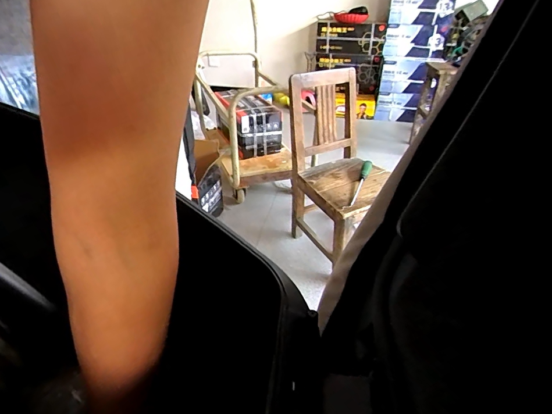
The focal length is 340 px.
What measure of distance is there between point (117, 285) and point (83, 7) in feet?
0.454

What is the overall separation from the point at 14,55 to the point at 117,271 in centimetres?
24.8

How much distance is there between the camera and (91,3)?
0.385 ft

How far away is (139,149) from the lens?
0.499ft

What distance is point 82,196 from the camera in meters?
0.165

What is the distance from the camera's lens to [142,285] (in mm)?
197

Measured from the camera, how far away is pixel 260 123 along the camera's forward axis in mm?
1551

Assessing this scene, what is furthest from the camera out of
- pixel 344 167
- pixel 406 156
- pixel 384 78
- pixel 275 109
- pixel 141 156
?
pixel 384 78

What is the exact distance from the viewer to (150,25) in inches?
5.02

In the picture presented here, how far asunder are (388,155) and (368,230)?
73.47 inches

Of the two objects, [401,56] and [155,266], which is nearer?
[155,266]

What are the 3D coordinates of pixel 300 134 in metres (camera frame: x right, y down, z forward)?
(0.080, -0.235, 1.101)

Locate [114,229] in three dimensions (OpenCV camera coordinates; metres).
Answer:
(-0.086, 0.012, 0.182)

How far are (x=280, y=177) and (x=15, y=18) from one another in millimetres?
1225

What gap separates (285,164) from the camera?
158.0cm

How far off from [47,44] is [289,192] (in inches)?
58.04

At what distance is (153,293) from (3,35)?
262mm

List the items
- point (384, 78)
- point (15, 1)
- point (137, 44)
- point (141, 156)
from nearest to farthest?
point (137, 44)
point (141, 156)
point (15, 1)
point (384, 78)

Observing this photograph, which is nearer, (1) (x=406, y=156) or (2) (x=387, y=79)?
(1) (x=406, y=156)

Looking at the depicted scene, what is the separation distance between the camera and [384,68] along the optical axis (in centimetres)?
249.9

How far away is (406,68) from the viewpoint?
2.408 meters

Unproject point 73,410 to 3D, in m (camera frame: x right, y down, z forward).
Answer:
(-0.185, 0.186, 0.311)

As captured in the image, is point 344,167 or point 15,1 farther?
point 344,167
